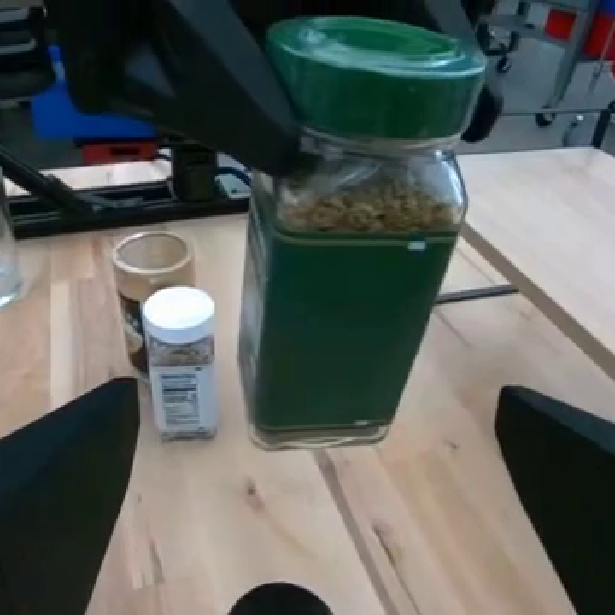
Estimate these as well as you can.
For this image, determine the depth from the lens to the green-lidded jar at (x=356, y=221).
approximately 11.4 centimeters

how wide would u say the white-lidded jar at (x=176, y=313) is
approximately 4.1 centimeters

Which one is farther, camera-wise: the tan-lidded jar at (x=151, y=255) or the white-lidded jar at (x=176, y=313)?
the tan-lidded jar

